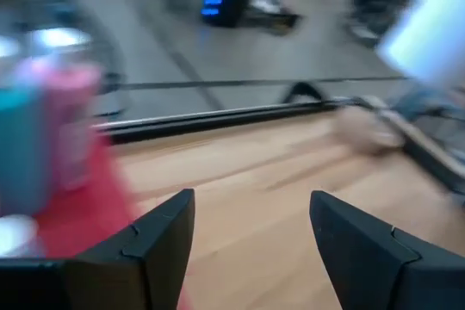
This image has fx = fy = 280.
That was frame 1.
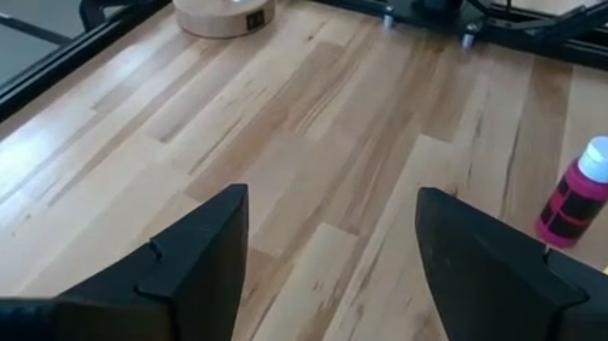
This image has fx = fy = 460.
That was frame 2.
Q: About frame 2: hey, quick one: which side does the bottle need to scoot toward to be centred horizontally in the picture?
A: Left.
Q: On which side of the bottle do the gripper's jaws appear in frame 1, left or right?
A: Right.
